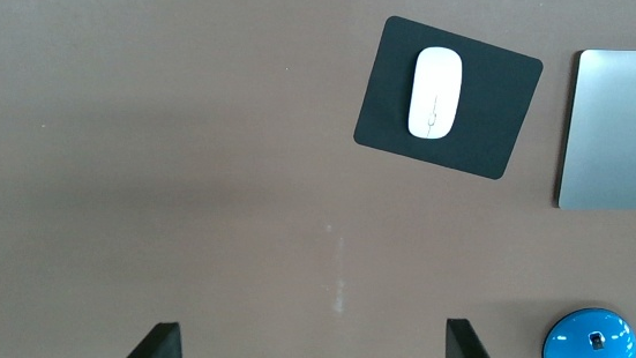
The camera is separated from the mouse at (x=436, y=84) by 54 centimeters.
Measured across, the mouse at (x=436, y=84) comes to 6 centimeters.
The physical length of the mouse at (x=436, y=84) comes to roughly 11 centimeters.
